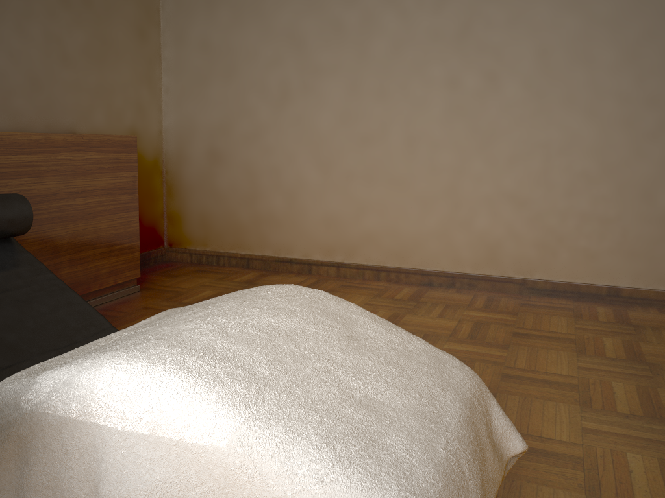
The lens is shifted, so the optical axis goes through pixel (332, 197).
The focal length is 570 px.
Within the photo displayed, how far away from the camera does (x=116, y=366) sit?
911 millimetres

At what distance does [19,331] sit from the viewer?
1438 mm

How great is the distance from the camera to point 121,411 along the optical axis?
2.85 ft

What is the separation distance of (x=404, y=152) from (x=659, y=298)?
1.59 metres

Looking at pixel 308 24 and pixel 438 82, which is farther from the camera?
pixel 308 24

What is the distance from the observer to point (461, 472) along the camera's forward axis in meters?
0.93

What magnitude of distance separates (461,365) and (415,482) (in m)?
0.46

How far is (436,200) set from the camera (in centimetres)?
343

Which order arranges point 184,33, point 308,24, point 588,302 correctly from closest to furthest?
point 588,302 < point 308,24 < point 184,33

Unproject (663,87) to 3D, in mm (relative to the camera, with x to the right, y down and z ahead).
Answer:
(1699, -564, 2946)

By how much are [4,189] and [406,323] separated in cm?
190

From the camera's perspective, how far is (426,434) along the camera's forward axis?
3.10 ft

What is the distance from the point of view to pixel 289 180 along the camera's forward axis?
3779mm

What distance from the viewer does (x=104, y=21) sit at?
3558 mm

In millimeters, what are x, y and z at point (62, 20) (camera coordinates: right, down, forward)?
(-1535, -1006, 3256)

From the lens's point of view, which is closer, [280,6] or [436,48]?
[436,48]

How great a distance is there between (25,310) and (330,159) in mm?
2357

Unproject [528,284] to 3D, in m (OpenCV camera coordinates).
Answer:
(1.12, 0.50, 3.27)

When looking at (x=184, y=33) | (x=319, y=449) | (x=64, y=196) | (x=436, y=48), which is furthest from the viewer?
(x=184, y=33)

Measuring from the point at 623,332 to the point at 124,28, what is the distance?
3.37 meters

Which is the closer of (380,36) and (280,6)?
(380,36)

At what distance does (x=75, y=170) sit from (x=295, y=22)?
5.44 ft

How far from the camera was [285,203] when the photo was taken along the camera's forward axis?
380 centimetres
